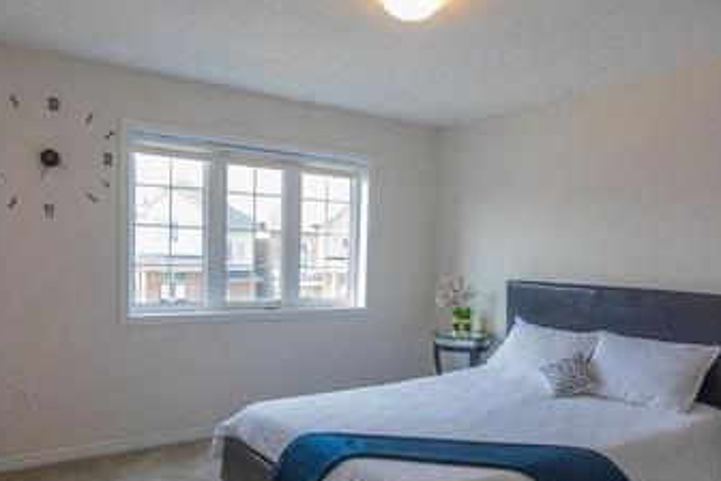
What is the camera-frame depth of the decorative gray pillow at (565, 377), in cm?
300.8
